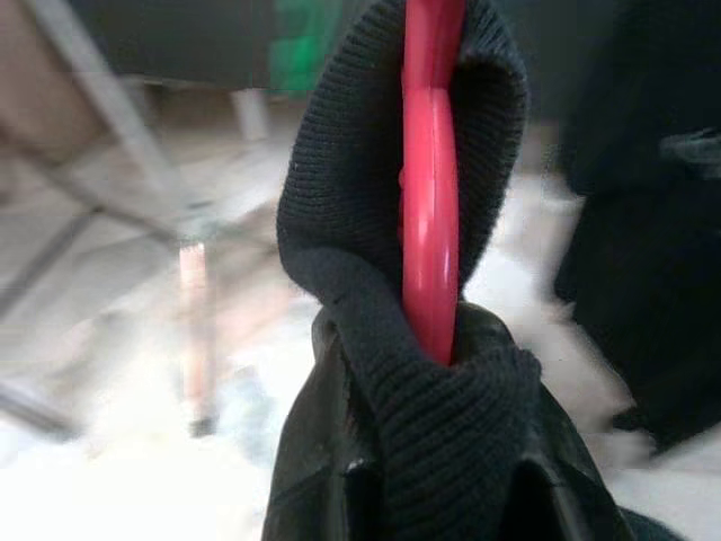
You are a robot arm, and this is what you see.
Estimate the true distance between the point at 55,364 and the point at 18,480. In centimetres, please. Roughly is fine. 21 cm.
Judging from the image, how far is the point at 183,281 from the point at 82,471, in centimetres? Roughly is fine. 43 cm.
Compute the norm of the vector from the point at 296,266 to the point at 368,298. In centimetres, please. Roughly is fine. 3 cm.
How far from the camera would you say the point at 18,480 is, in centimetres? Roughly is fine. 78 cm.
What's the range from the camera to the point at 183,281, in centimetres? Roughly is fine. 105 cm.
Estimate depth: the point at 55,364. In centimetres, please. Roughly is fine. 90 cm.
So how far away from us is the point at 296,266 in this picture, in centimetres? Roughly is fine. 9 cm.
